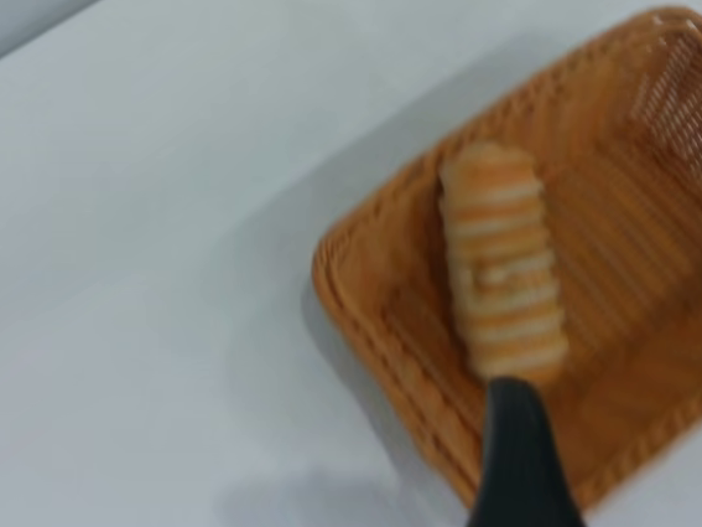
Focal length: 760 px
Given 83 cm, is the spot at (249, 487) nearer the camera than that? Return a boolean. true
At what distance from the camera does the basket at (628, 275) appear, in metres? approximately 0.461 m
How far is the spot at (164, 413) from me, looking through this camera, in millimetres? approximately 420 mm
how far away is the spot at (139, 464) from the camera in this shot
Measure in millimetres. approximately 410 mm
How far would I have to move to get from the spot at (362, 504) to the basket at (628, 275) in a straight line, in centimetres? approximately 21.1 cm
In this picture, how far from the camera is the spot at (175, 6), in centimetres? approximately 52.6 cm
